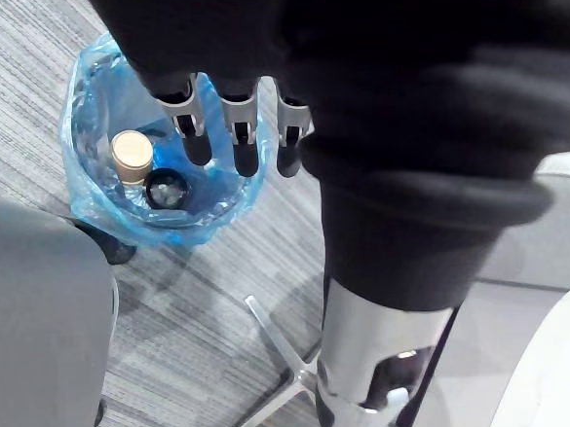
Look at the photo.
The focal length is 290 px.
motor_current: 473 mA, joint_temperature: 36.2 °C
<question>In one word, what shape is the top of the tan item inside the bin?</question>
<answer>Round</answer>
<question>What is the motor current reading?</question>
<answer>473 mA</answer>
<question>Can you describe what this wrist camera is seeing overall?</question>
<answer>The camera looks down past a black and silver robot hand and arm toward a grey streaked floor. A bin with a translucent blue plastic liner stands on the floor with a few discarded items in it. Part of a grey object is at the lower left, and pale furniture is on the right.</answer>
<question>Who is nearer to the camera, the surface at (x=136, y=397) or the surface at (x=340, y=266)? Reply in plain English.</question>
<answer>That would be the surface at (x=340, y=266).</answer>
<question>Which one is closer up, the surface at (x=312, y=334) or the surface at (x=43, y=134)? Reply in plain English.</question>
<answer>It looks like the surface at (x=43, y=134) is nearer.</answer>
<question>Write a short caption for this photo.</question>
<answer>Robot hand above a lined bin</answer>
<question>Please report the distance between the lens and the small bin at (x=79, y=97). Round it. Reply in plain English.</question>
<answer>It's about 12 in away.</answer>
